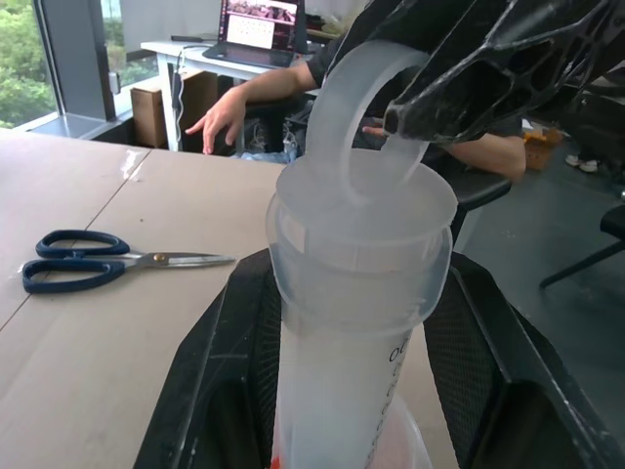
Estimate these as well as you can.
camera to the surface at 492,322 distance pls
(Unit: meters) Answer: About 0.065 m.
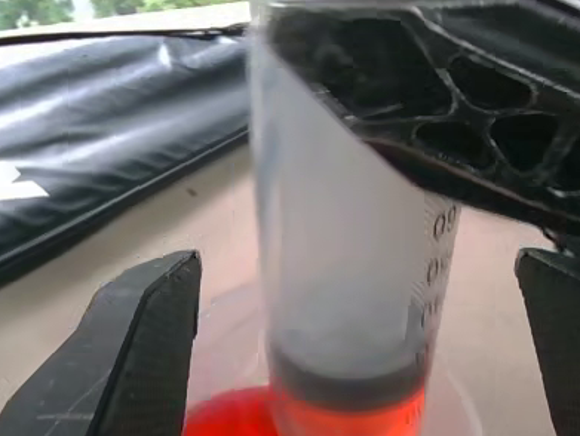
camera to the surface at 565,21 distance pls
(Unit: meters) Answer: About 0.069 m.
